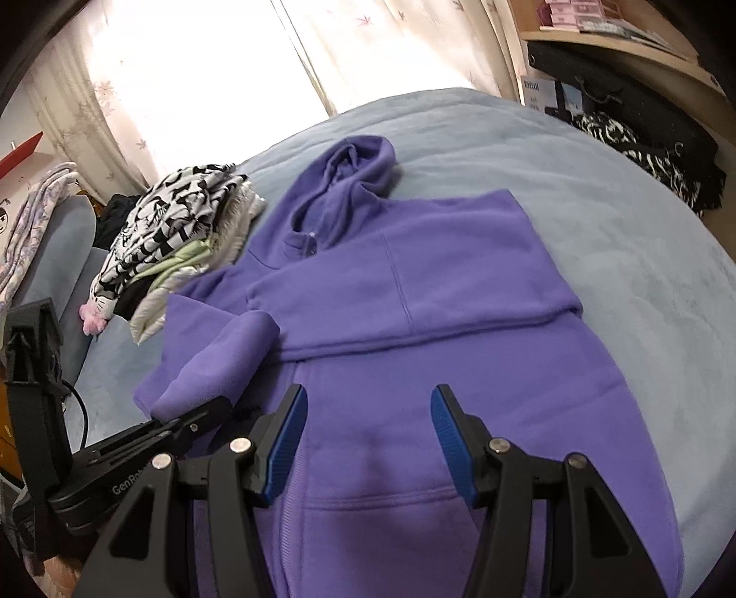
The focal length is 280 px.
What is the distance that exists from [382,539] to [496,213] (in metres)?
0.32

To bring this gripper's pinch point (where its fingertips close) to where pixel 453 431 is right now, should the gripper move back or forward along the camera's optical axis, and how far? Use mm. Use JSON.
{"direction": "back", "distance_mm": 42}

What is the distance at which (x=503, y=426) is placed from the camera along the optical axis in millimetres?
159

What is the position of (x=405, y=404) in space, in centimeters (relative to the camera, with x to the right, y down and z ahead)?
(2.7, 6.3, 19.6)

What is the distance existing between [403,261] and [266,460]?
0.25 metres

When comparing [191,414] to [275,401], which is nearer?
[191,414]

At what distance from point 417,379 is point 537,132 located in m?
0.56

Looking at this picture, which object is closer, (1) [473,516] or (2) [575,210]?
(1) [473,516]

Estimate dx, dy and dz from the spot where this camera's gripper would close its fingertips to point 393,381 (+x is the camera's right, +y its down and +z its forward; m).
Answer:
(0.018, 0.013, 0.083)

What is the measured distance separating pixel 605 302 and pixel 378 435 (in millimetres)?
225

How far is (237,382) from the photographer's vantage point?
8.21 inches

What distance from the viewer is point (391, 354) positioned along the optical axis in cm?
23.0

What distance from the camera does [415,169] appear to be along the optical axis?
433mm

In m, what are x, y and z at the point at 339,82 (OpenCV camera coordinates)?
(-0.124, -0.993, 0.881)

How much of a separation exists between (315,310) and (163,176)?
1432 mm

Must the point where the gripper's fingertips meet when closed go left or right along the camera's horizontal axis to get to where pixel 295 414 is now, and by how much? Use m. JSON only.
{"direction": "left", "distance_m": 0.028}

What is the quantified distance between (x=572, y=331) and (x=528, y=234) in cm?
11.9

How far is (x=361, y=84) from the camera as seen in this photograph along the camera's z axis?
2.917ft

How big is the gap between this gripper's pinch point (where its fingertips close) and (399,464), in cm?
7.4

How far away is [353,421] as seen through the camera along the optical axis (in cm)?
20.0

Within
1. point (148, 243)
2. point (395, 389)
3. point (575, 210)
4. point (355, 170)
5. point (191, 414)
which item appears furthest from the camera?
point (355, 170)

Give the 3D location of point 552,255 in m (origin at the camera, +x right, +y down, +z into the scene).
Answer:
(0.190, -0.064, 0.241)

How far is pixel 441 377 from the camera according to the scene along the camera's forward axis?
200 millimetres

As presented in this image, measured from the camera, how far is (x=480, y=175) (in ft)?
1.20

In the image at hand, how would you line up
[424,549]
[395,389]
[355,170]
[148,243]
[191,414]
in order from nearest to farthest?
1. [424,549]
2. [191,414]
3. [395,389]
4. [148,243]
5. [355,170]

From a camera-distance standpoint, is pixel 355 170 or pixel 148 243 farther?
pixel 355 170

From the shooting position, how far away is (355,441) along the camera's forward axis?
0.19 metres
